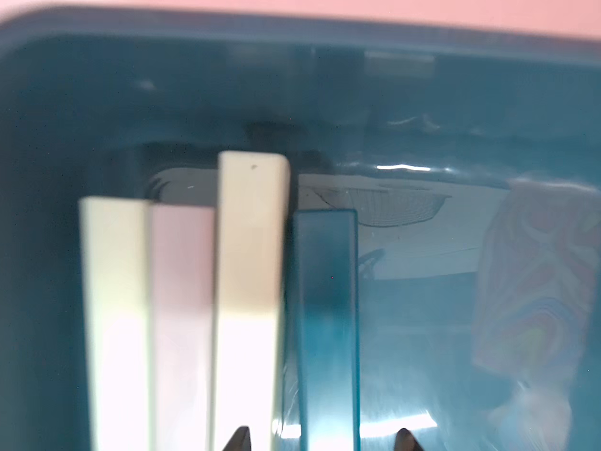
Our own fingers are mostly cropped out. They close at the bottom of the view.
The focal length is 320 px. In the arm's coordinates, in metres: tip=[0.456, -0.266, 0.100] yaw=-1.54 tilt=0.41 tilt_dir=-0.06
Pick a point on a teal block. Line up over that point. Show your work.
Teal block: at (328, 359)
Going straight down, the gripper lands at: (313, 381)
Error right in the picture ≈ 0.006 m
Error up in the picture ≈ 0.009 m
Picture right, in the arm's axes = (cos(yaw), sin(yaw)) = (cos(-1.54), sin(-1.54)) = (0.031, -1.000)
Picture up, in the arm's axes = (-sin(yaw), cos(yaw)) = (1.000, 0.031)
Move = error right × picture right + error up × picture up = 0.006 × (0.031, -1.000) + 0.009 × (1.000, 0.031) = (0.009, -0.006) m
New position = tip + move = (0.456, -0.266) + (0.009, -0.006) = (0.465, -0.272) m
Distance to move = √(0.009² + (-0.006)²) = 0.011 m
Already lined up (within 0.02 m)? 0.011 < 0.02, so yes
